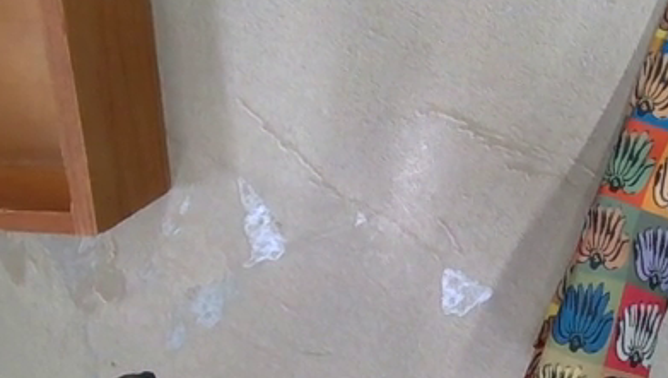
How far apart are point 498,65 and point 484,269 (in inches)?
2.58

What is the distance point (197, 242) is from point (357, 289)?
5.8 cm

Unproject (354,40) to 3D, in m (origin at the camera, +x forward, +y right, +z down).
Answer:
(0.229, 0.007, -0.044)

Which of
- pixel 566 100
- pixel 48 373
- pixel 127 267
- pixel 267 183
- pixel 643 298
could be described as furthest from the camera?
pixel 48 373

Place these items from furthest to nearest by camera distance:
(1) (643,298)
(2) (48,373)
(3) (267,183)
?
(2) (48,373) → (3) (267,183) → (1) (643,298)

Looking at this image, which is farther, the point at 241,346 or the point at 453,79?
the point at 241,346

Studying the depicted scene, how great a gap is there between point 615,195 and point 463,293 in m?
0.063

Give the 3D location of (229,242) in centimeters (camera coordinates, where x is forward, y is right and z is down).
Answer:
(25.8, -3.5, 1.9)

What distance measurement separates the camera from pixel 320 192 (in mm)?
245

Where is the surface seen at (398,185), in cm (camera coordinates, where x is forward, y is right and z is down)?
(23.8, 2.1, -0.1)

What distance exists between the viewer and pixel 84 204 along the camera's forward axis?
0.687ft

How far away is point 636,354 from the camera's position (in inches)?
7.68

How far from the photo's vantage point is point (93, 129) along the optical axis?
211mm

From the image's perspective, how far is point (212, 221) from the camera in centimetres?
25.7

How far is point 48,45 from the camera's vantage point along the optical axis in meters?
0.202

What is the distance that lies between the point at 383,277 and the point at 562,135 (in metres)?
0.075

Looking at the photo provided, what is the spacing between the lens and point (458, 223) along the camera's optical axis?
237 millimetres

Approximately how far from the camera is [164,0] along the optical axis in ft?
0.786

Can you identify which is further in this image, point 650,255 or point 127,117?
point 127,117

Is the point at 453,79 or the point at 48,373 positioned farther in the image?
the point at 48,373

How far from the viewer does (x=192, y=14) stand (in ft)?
0.782

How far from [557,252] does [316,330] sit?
88 millimetres

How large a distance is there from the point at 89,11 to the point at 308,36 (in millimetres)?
61
